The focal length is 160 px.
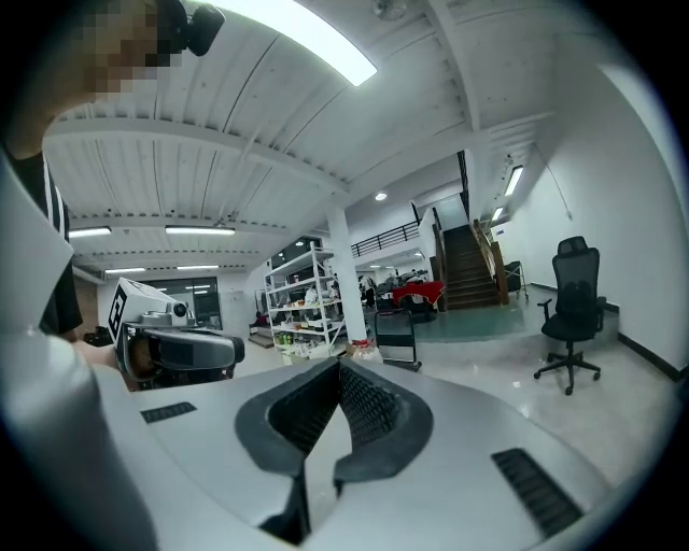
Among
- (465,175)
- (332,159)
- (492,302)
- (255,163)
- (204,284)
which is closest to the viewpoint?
(255,163)

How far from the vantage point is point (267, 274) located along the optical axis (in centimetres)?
365.4

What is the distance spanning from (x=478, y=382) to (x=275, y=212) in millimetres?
3957

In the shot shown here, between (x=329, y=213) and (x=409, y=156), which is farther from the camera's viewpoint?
(x=329, y=213)

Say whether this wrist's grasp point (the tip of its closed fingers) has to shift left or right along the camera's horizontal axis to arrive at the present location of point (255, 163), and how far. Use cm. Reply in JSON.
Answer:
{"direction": "left", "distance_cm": 105.8}

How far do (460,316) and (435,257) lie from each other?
1.464 m

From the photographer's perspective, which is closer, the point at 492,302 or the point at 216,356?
the point at 216,356

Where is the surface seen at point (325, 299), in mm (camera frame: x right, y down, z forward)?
(-247, 323, 2559)

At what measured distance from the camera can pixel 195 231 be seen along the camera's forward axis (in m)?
2.047

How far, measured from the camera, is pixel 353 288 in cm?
266.7

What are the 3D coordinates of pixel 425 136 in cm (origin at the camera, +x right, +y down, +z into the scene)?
(108.4, -184.0, 154.6)

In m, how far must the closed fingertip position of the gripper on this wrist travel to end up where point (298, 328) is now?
2.956

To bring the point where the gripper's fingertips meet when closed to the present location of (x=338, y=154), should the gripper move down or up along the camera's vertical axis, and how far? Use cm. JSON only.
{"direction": "up", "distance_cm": 167.0}

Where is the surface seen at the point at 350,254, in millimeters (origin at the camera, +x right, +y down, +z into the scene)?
(158, -429, 2770)

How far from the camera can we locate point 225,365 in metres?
0.112

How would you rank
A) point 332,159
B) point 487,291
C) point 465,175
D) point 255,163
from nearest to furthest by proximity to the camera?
1. point 255,163
2. point 332,159
3. point 487,291
4. point 465,175

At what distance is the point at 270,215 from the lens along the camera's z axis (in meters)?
3.012

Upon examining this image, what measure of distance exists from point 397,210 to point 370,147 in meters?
6.969

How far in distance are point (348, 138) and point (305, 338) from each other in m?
3.669

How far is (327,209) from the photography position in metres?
2.833

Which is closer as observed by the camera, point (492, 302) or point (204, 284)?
point (492, 302)

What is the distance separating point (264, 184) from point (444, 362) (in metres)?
3.509

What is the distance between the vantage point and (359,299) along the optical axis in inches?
105.96

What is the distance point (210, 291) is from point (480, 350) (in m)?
7.368

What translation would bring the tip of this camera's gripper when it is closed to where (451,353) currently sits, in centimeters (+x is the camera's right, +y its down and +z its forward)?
(139.4, 87.9, 160.7)

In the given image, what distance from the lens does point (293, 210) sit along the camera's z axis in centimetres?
302.8

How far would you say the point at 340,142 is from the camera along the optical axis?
1.610 m
